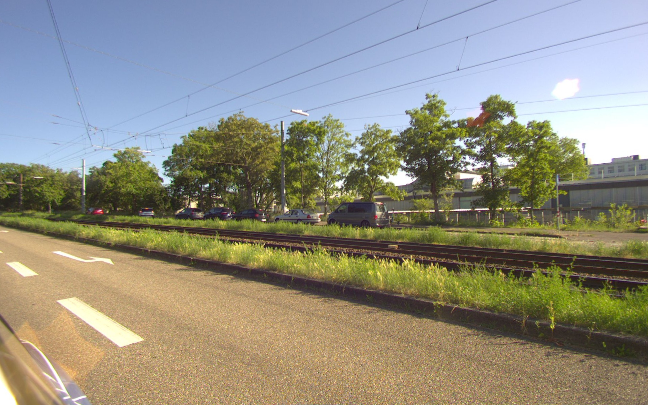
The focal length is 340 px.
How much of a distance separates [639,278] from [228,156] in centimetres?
4152

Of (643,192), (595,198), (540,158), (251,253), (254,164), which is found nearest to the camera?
(251,253)

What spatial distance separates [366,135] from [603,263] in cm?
2714

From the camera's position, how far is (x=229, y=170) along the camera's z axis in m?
55.0

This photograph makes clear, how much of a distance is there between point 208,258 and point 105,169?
263 ft

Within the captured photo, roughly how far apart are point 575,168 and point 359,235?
276 feet

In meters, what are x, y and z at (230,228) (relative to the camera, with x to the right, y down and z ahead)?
(-5.69, 1.70, 21.55)

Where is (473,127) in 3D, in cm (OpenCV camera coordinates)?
(1229, -573, 2683)

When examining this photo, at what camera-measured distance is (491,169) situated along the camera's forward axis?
26.6 metres

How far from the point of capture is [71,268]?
8.41 meters

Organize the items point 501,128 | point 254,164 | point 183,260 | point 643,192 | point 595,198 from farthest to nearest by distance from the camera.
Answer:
1. point 254,164
2. point 595,198
3. point 643,192
4. point 501,128
5. point 183,260

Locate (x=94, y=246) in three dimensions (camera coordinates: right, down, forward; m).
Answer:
(-8.94, 1.75, 13.42)

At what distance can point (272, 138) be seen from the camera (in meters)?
44.4

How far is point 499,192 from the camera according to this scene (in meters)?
25.6

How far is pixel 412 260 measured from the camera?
8824mm

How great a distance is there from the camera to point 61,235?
683 inches

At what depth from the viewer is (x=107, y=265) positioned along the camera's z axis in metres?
8.73

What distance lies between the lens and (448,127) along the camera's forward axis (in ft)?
85.9

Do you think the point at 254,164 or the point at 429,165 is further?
the point at 254,164

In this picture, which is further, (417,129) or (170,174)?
(170,174)

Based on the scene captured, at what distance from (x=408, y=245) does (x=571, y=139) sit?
8853 centimetres

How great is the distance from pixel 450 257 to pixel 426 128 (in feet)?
58.5

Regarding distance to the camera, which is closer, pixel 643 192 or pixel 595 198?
pixel 643 192
